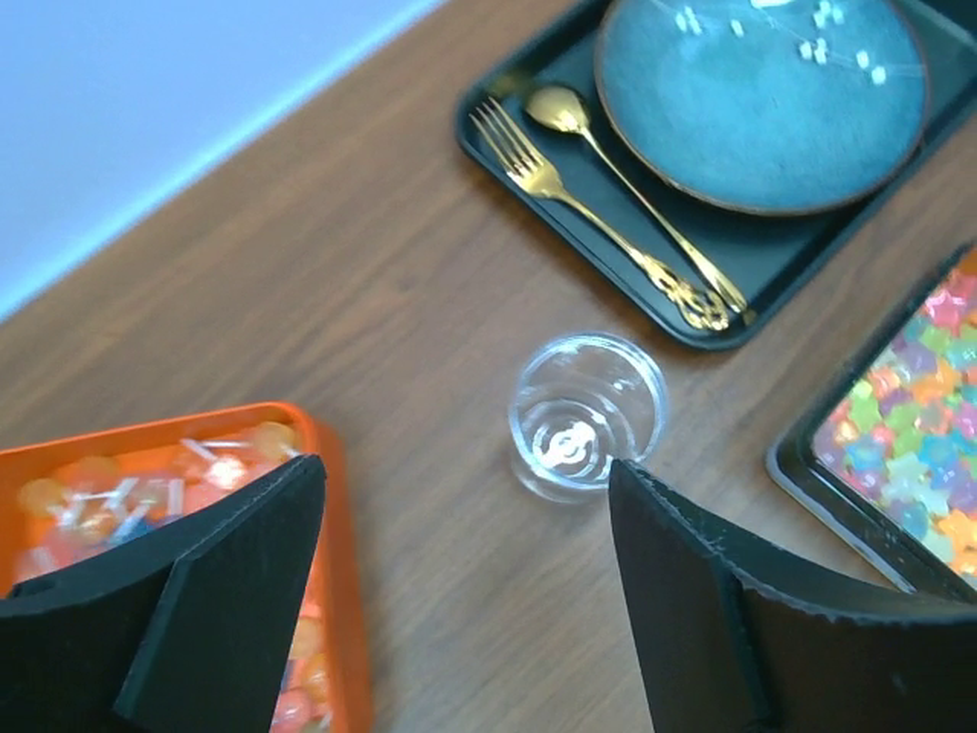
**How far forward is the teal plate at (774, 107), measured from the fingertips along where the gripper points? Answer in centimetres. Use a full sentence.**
The along-axis distance from the fingertips to the teal plate at (774, 107) works out to 31 centimetres.

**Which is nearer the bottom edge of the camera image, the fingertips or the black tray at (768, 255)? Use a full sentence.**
The fingertips are closer to the bottom edge than the black tray at (768, 255).

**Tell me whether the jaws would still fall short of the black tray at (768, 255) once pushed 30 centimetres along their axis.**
No

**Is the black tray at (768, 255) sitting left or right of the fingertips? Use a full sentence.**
Relative to my fingers, the black tray at (768, 255) is on my right.

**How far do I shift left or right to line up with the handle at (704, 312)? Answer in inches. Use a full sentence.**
To be in line with the handle at (704, 312), the fingertips should slide 5 inches right.

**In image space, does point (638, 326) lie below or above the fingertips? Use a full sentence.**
In the image, point (638, 326) is above the fingertips.

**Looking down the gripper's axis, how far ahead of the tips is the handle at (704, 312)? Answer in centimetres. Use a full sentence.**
Ignoring sideways offset, the handle at (704, 312) is ahead of the fingertips along the gripper's axis by 19 centimetres.

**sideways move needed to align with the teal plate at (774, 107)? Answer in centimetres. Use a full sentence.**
Centering the tool tip on the teal plate at (774, 107) calls for a sideways translation of 20 centimetres right.

